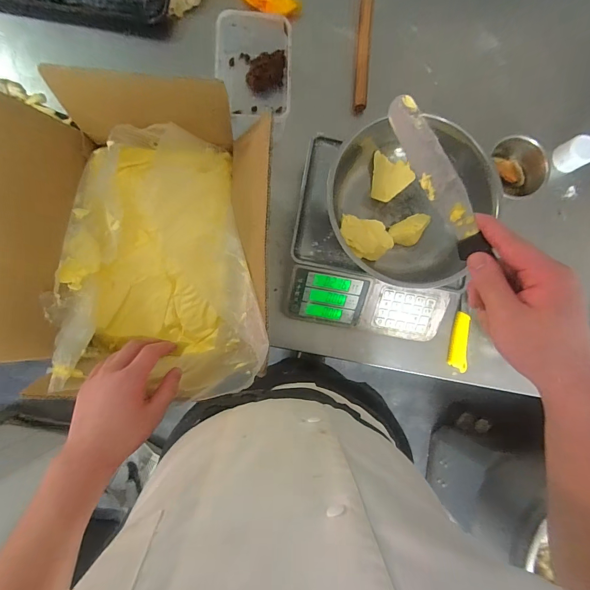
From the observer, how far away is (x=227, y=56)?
748mm

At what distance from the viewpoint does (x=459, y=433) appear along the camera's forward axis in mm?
1508

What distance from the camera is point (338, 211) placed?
2.091 feet

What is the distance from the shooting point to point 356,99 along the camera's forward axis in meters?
0.79

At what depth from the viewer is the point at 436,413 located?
1.58m

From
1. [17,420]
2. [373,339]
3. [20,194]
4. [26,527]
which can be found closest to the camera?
[26,527]

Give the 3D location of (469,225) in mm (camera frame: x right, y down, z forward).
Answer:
(171, -66, 347)

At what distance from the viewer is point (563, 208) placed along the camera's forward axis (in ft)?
2.70

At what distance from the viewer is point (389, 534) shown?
204mm

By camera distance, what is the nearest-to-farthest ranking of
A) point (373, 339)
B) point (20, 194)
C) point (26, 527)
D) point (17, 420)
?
point (26, 527)
point (20, 194)
point (373, 339)
point (17, 420)

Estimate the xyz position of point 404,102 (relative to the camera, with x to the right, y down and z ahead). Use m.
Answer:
(0.105, -0.183, 0.344)

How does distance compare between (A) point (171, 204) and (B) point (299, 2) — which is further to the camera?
(B) point (299, 2)

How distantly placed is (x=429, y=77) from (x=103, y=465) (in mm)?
938

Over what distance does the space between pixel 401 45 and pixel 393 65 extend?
1.58 inches

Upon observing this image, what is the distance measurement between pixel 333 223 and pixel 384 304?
228 mm

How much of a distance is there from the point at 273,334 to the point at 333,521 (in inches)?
22.57

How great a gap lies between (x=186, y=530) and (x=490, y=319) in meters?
0.30

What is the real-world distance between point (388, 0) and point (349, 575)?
971 mm

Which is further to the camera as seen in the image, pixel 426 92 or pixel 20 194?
pixel 426 92

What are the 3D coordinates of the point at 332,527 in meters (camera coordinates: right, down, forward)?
(0.023, 0.148, 0.210)

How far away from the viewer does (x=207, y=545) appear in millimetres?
203

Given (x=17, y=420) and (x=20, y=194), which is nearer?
(x=20, y=194)

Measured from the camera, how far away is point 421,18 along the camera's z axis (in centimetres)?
76.9
